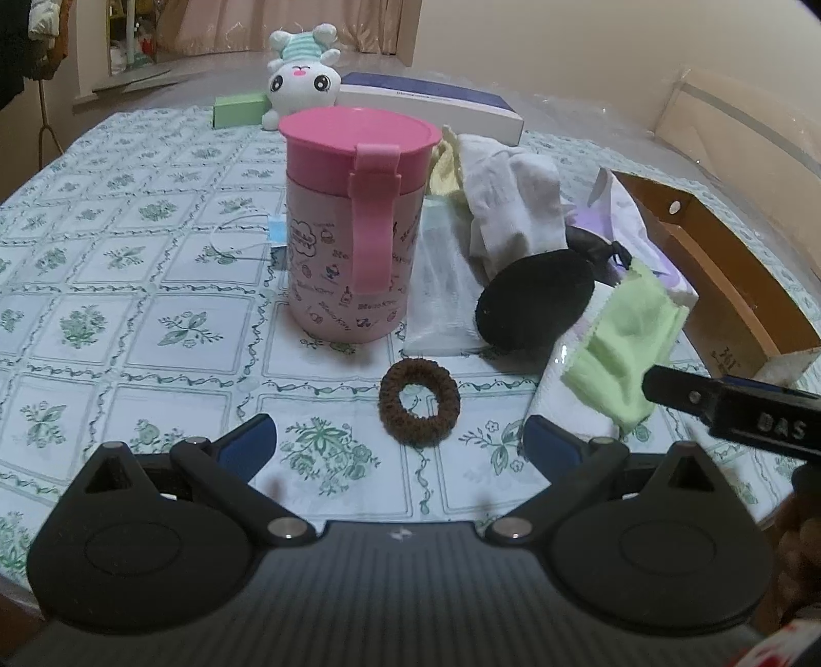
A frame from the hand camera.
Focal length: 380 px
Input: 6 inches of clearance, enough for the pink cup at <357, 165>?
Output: Yep.
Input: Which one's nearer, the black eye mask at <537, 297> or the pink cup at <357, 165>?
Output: The pink cup.
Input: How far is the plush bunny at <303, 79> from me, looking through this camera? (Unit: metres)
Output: 0.492 metres.
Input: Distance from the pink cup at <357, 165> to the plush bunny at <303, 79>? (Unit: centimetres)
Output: 46.9 centimetres.
